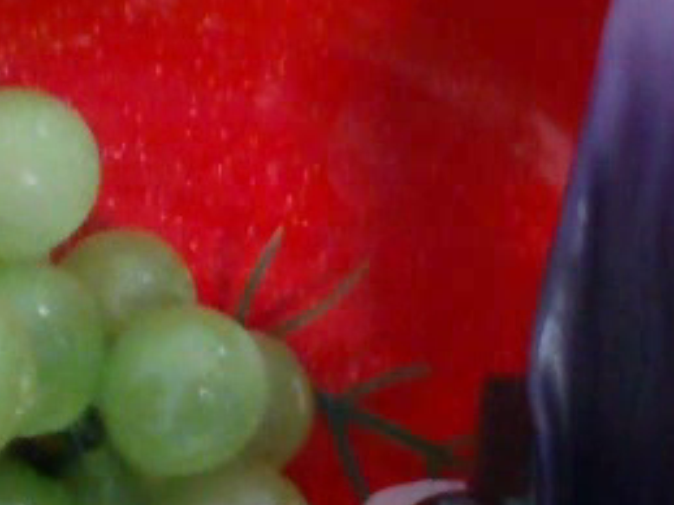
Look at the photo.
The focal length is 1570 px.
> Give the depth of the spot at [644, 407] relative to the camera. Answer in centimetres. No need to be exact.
17 cm.
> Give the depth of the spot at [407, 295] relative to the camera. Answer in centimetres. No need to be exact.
25 cm.
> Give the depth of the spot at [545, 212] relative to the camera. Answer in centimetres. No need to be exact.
24 cm.
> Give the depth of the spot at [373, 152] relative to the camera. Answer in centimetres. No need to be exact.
24 cm.
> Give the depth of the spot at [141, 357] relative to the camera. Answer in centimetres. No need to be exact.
19 cm.
